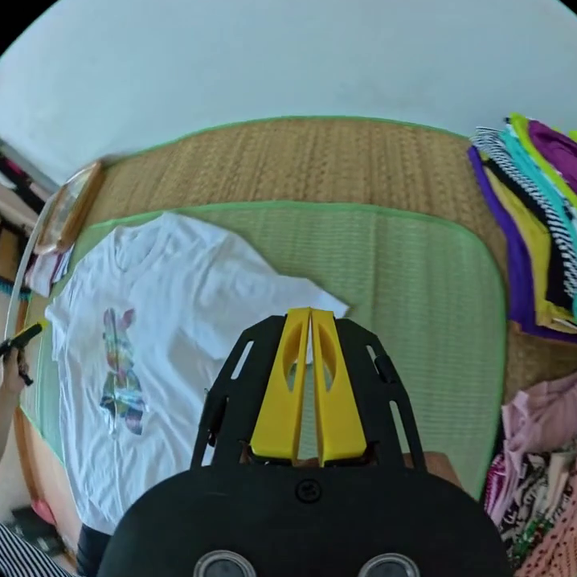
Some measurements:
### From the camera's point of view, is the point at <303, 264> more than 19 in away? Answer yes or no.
no

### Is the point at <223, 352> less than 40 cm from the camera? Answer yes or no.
yes

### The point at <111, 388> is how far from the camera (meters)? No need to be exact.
0.38 m

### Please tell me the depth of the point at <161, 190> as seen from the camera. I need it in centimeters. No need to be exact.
53 cm

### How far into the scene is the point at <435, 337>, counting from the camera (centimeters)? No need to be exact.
27 cm

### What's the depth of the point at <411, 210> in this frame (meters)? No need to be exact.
0.35 m

